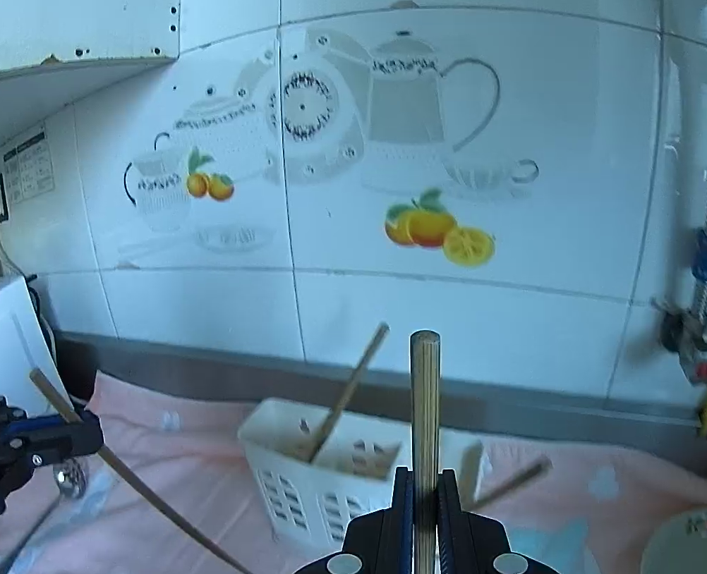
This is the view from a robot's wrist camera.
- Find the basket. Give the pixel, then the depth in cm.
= (322, 493), 30 centimeters
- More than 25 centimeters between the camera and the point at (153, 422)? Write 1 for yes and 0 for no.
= 1
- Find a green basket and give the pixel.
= Can't see any green basket.
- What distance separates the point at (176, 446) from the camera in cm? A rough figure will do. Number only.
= 51
